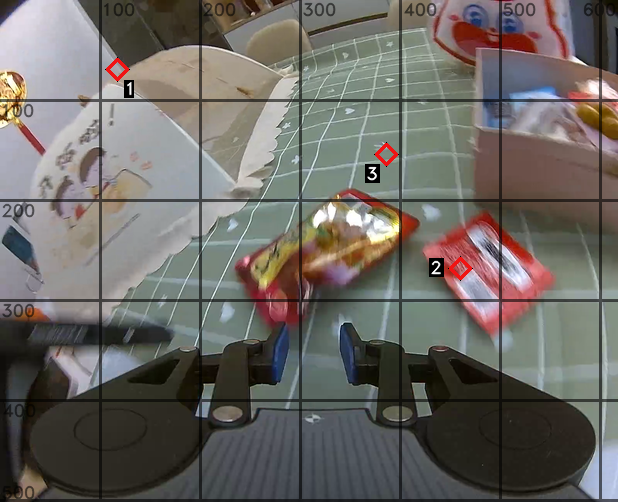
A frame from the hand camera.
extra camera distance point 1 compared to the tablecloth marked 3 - 106.0 cm
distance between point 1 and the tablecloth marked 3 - 219.3 cm
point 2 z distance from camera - 16.6 cm
